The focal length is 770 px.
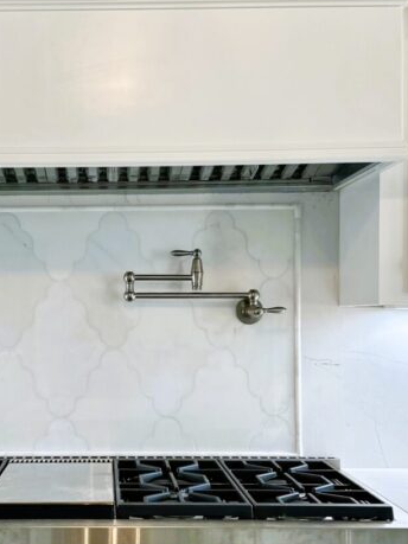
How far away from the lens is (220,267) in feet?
7.06

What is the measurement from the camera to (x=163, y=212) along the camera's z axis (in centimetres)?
213

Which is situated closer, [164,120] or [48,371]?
[164,120]

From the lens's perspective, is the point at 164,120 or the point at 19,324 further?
the point at 19,324

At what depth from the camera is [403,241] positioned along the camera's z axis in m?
1.84

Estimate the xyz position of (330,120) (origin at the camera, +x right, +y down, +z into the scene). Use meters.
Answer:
(0.26, -0.32, 1.71)

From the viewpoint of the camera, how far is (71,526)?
1.47 meters

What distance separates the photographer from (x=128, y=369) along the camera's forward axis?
2.11 metres

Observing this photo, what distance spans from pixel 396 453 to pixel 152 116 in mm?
1166

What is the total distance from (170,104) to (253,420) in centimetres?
92

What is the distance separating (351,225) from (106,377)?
75 cm

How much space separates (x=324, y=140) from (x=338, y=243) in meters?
0.53

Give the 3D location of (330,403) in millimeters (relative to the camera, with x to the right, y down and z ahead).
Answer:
(341, 365, 2180)

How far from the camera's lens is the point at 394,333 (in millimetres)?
2205

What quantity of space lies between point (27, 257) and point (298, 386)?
2.70 feet

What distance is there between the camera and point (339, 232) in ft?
7.12

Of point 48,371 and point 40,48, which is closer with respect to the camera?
point 40,48

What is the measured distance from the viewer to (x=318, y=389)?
218cm

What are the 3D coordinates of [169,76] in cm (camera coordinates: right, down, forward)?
(-8, -41, 167)

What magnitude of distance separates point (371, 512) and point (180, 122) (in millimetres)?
891

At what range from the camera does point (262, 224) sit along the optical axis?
217 centimetres
